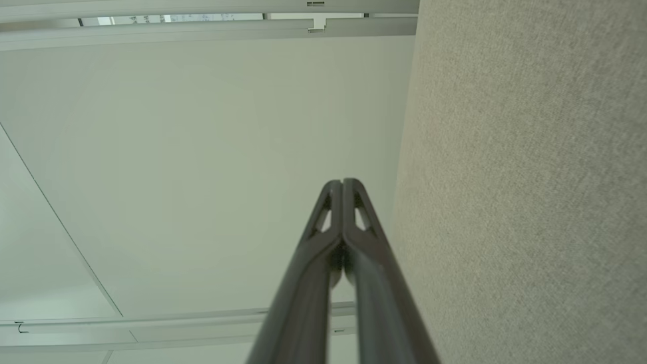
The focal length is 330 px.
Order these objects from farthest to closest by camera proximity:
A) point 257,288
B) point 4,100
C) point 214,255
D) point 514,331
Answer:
point 257,288, point 214,255, point 4,100, point 514,331

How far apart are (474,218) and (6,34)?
3.030 feet

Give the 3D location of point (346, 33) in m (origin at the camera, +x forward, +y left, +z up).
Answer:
(0.684, -0.049, 0.319)

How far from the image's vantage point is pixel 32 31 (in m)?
0.639

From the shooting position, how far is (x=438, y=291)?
0.349 meters

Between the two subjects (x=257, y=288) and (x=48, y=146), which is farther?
(x=257, y=288)

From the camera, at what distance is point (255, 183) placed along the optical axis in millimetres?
904

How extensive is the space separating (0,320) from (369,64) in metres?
1.598

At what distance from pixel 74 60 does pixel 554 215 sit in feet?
2.868

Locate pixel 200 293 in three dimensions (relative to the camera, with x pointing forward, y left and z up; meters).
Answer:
(1.167, 0.429, -0.385)

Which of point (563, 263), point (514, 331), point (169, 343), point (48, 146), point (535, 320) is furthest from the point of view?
point (169, 343)

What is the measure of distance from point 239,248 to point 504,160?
37.26 inches

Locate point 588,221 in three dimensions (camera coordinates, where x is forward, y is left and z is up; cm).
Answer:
(15.2, -12.6, -1.9)

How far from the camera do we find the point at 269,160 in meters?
0.862

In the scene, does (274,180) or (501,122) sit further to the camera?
(274,180)

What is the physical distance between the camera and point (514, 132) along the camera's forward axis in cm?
19.7

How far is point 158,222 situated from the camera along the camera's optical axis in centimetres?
96.6

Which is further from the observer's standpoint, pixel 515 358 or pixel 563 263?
pixel 515 358

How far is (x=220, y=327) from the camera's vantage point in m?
1.253

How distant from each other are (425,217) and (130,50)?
26.96 inches

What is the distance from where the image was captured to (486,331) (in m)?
0.256

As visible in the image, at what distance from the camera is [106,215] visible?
37.05 inches

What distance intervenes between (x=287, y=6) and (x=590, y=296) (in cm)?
67.1
